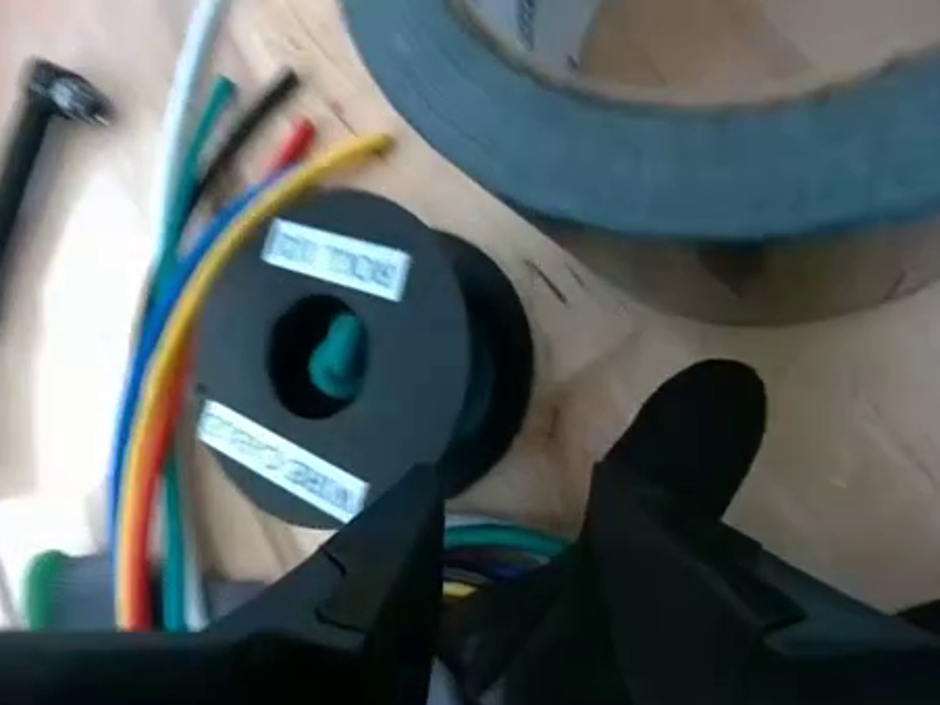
1. Drawing a vertical divider line midway between the small black round puck at pixel column 352, row 375 and the grey tape roll at pixel column 737, row 125, which side of it is the grey tape roll at pixel column 737, row 125 on, left or right?
right
2. Using a heat-style depth colormap where near is light and far is dark, would the small black round puck at pixel column 352, row 375 or the grey tape roll at pixel column 737, row 125 be the lighter patch? Answer the grey tape roll at pixel column 737, row 125 or the small black round puck at pixel column 352, row 375.
the grey tape roll
3. If this photo were mirrored horizontally, which would appear on the left, the small black round puck at pixel column 352, row 375 or the grey tape roll at pixel column 737, row 125?
the grey tape roll
4. Starting a slow downward pan at the top of the picture, which would a viewer see before the other: the small black round puck at pixel column 352, row 375 or the grey tape roll at pixel column 737, row 125?
the grey tape roll
